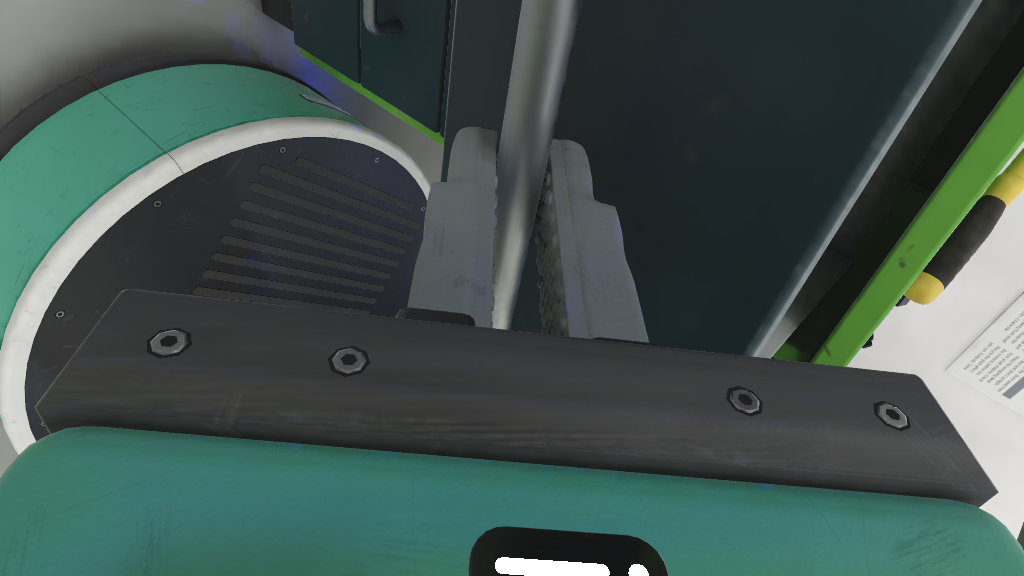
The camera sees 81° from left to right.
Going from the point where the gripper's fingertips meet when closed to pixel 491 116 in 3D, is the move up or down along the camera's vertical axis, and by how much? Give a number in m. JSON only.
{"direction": "up", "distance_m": 0.023}

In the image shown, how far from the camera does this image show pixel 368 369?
0.07 metres

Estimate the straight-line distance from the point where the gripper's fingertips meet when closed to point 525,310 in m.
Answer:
0.07

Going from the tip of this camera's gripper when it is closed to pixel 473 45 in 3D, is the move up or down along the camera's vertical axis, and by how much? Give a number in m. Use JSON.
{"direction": "up", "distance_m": 0.043}

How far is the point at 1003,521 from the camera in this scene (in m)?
1.88

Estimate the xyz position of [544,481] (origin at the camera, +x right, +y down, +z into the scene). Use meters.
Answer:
(0.003, 0.021, 0.064)

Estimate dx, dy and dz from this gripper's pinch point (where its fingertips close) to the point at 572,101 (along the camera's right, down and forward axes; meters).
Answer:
(0.016, -0.020, 0.007)

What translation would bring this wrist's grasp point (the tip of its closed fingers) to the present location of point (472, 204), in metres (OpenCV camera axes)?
(-0.009, 0.015, -0.037)

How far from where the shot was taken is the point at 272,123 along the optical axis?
620 mm

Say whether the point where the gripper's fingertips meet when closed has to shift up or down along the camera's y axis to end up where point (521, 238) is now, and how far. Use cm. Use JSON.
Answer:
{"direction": "down", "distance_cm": 2.0}

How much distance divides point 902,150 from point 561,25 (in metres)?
0.45

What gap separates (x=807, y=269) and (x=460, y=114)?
119 millimetres

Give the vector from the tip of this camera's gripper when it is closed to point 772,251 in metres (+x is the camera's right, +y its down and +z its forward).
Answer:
(0.063, 0.024, -0.015)

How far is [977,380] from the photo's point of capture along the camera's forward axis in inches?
66.93

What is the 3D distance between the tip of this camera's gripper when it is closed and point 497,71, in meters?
0.04

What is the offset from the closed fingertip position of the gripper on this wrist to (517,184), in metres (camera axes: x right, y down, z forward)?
(0.000, 0.008, -0.020)

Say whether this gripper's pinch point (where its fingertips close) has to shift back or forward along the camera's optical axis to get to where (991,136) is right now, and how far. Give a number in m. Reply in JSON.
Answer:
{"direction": "forward", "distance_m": 0.146}

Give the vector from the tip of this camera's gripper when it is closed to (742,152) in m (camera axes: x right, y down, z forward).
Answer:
(0.053, 0.001, -0.020)

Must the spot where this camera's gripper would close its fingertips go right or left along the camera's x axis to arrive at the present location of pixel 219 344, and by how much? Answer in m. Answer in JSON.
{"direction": "left", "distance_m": 0.036}

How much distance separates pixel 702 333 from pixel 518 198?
0.07m
